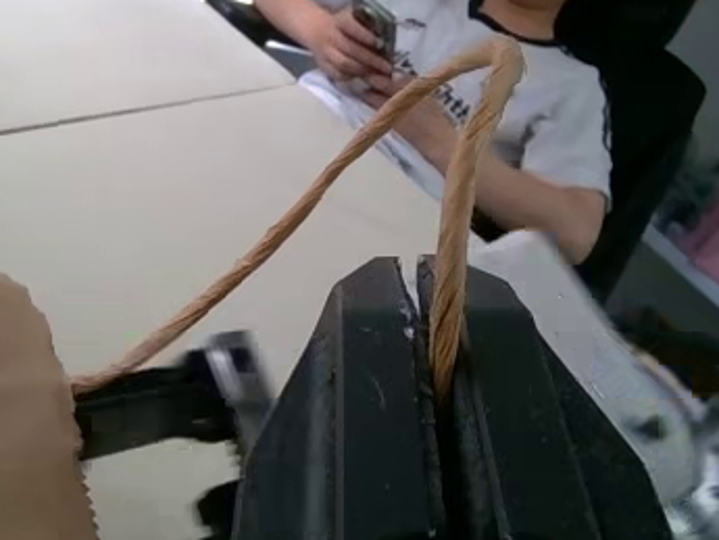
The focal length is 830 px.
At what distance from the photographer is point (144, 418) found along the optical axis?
16.9 cm

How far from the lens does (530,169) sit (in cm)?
111.0

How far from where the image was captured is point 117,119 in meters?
0.460

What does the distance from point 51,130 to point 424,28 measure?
81.8 cm

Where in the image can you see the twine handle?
(338,165)

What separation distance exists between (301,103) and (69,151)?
33.4cm

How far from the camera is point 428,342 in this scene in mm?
75

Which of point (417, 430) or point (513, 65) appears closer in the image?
point (417, 430)

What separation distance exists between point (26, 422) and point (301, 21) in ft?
3.307

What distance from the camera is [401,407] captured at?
0.065 meters

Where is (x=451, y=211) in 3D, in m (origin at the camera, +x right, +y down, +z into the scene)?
(0.009, -0.006, 0.084)

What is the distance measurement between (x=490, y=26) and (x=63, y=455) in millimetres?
1094

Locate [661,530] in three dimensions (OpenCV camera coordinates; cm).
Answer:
(2.3, 2.0, 6.4)

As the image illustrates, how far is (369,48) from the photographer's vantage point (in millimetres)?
1009

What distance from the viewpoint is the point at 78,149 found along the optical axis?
1.332ft

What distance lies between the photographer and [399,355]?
0.071 meters
